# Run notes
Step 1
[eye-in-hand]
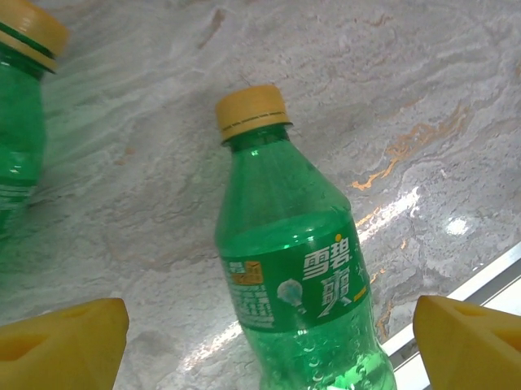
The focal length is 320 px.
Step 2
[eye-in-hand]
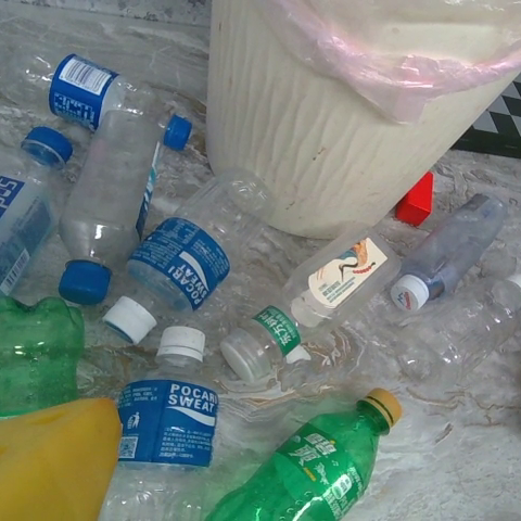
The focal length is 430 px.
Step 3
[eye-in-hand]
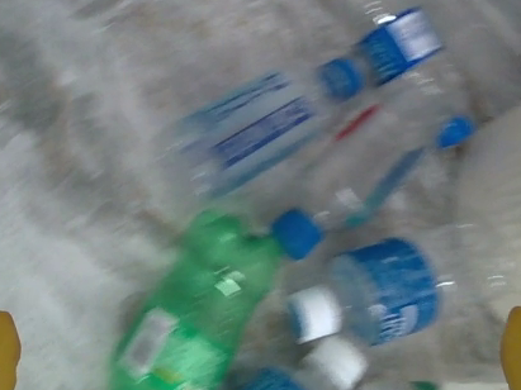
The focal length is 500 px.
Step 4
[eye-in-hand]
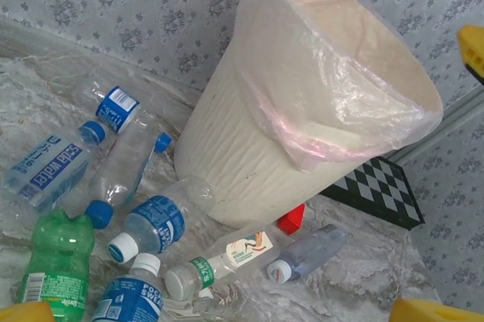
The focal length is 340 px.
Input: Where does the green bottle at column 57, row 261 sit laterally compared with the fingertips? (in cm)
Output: Best guess: 15.4 centimeters to the left.
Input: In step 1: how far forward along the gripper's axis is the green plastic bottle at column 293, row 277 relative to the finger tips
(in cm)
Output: 2.0 centimeters.
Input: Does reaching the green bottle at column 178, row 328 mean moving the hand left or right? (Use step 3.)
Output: Left.
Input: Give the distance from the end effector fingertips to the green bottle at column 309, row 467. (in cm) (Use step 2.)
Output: I estimate 19.8 centimeters.
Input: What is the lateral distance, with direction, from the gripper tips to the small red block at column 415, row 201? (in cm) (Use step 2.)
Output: 9.2 centimeters to the right.
